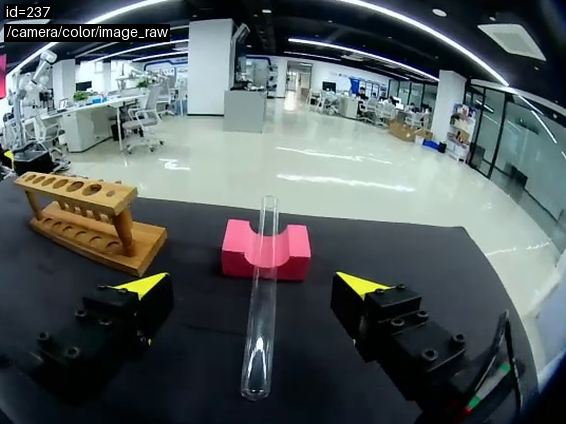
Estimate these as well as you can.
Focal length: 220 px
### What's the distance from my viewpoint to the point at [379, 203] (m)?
I'd say 2.14 metres.

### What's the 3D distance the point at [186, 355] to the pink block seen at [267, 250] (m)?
Roughly 0.12 metres in a straight line.

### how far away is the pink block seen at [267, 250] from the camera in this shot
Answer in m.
The pink block seen at [267, 250] sits about 0.21 metres away.

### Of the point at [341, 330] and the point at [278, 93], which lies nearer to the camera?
The point at [341, 330], I think.

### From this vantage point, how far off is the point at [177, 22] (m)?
Somewhere near 3.21 metres.

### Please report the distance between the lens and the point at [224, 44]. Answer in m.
Somewhere near 3.61 metres.

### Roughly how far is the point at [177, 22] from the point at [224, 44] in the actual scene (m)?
About 1.36 metres, straight-line.

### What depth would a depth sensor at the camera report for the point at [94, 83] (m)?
Approximately 3.84 metres.

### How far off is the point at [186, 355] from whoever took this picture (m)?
I'd say 0.13 metres.

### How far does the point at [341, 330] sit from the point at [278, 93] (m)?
6.19 metres

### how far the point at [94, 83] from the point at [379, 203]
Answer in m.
It comes to 7.44 metres.

